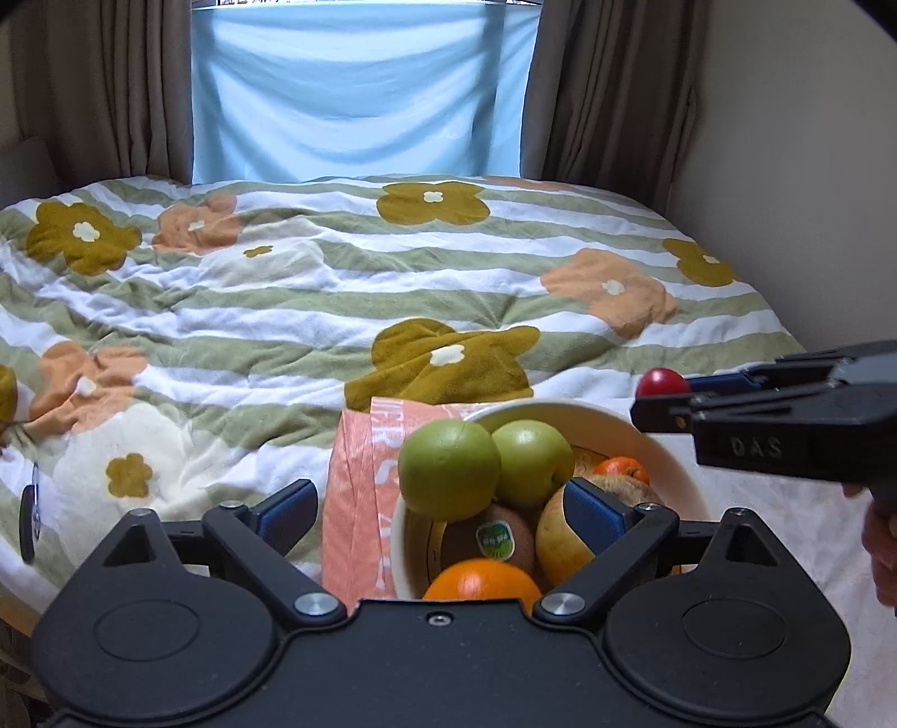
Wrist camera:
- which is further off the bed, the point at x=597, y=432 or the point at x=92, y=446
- the point at x=597, y=432
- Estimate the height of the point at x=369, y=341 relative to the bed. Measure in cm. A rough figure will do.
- 0cm
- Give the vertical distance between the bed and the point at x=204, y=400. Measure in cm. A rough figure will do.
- 0cm
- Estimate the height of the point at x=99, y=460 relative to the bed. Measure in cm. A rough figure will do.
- 5cm
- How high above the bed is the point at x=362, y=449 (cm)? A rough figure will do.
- 22cm
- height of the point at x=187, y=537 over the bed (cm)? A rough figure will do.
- 37cm
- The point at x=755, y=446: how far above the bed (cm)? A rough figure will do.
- 37cm
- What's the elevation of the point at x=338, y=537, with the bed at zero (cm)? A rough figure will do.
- 23cm
